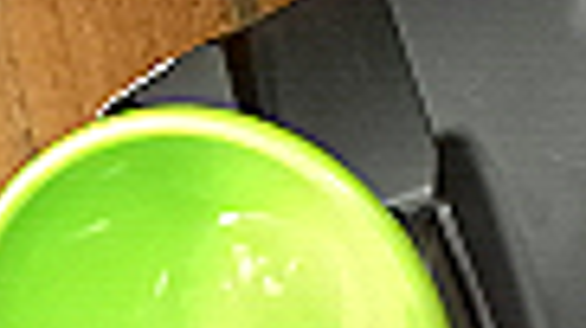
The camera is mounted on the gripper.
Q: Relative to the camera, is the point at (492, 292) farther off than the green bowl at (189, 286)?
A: yep
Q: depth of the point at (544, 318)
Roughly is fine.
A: 45 cm
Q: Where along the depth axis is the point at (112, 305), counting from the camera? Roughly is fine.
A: 17 cm
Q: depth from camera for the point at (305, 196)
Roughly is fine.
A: 15 cm
